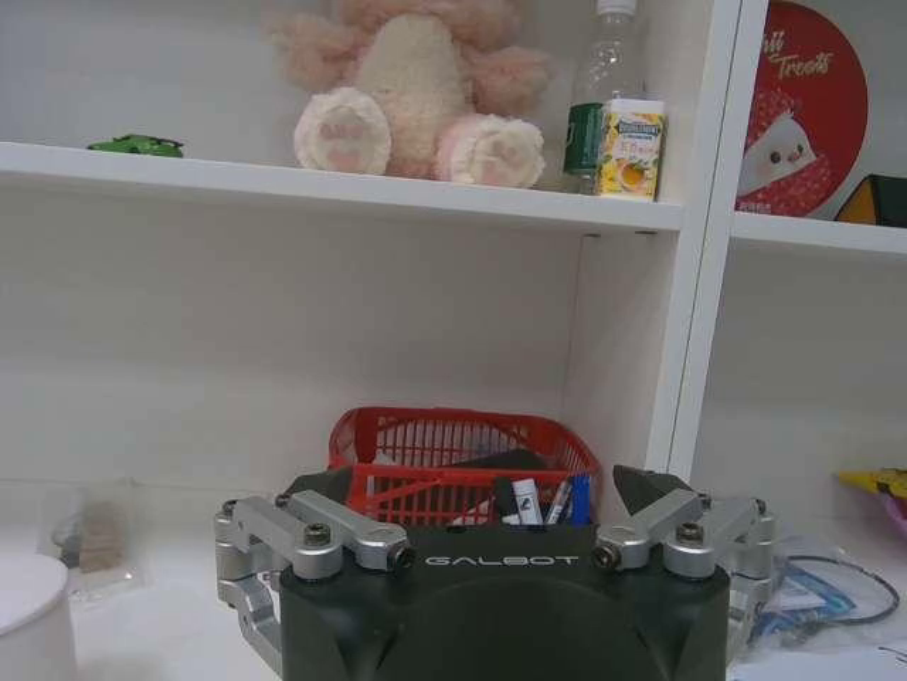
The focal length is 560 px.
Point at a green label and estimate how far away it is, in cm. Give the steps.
Location: (587, 117)
Edges: (581, 173), (589, 104)
Apparent size = sqrt((589 - 581)^2 + (173 - 104)^2) = 69 px
Real size ≈ 5.7 cm
Distance from the camera = focal length * real size / apparent size = 560 * 5.7 / 69 = 46.3 cm
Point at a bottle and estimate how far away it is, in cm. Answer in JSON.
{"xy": [610, 71], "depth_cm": 47.2}
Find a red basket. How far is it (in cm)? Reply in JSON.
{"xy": [414, 490], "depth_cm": 47.6}
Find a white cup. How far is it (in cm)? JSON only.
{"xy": [36, 624], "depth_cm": 29.9}
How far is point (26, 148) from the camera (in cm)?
36.1
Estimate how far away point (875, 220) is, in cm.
56.0
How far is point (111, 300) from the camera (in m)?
0.608
